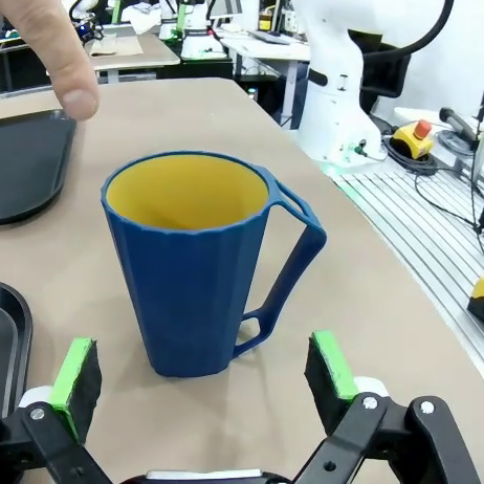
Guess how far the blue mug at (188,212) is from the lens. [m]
0.219

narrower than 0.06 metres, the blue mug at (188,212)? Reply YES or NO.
NO.

